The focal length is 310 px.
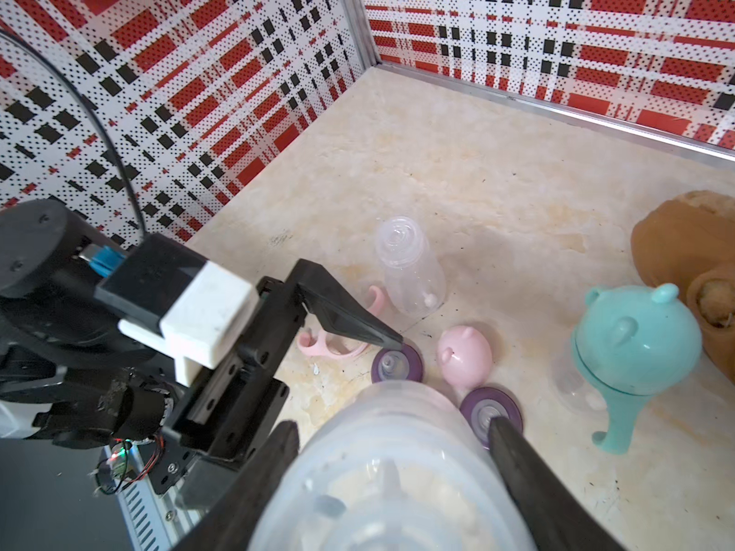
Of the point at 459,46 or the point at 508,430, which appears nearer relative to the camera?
the point at 508,430

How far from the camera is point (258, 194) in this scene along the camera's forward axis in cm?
66.5

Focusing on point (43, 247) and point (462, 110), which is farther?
point (462, 110)

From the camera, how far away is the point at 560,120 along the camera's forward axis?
0.518 meters

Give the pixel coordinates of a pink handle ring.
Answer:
(320, 344)

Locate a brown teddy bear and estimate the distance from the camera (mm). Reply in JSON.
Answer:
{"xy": [733, 295], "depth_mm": 226}

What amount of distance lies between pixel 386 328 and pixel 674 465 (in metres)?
0.320

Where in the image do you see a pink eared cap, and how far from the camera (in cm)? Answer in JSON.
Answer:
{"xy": [463, 356], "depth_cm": 34.1}

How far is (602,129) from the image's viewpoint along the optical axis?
0.484 m

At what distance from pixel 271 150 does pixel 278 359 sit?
0.646m

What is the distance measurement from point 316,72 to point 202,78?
0.256m

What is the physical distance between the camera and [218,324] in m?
0.127

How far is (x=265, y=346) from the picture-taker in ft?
0.648

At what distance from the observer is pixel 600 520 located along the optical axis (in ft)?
0.918

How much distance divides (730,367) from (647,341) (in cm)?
18.7

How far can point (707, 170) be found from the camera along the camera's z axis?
389mm

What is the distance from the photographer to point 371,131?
2.114 ft

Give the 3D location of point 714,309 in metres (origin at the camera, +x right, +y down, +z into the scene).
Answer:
(0.286, 0.026, 0.234)

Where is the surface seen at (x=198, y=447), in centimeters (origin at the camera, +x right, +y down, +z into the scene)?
(-9.2, 8.8, 17.8)

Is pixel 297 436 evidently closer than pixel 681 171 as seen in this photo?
Yes

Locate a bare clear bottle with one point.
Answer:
(410, 267)
